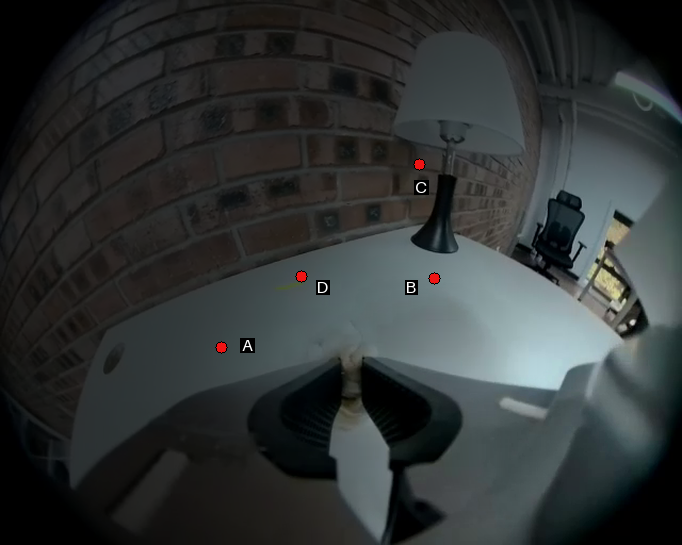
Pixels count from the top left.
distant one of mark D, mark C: Mark C
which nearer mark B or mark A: Mark A
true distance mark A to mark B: 11 in
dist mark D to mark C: 14 in
